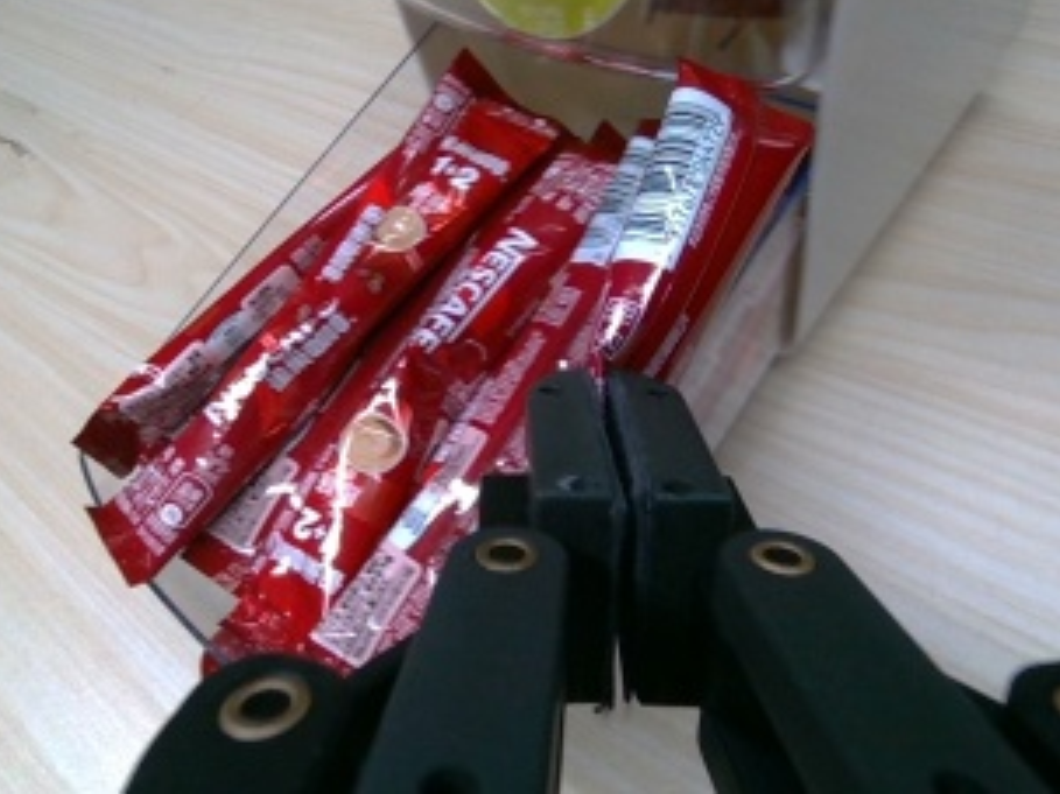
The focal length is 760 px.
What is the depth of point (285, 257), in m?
0.199
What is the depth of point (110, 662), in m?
0.222
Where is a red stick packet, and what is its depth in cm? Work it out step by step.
Position in the image: (414, 222)
Endpoints: (114, 552), (510, 109)
Size in pixels = √((510 - 114)² + (552 - 109)²) = 594 px
Actual size ≈ 14.7 cm
Distance = focal length × actual size / size in pixels = 760 × 14.7 / 594 = 18.8 cm
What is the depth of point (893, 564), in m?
0.191
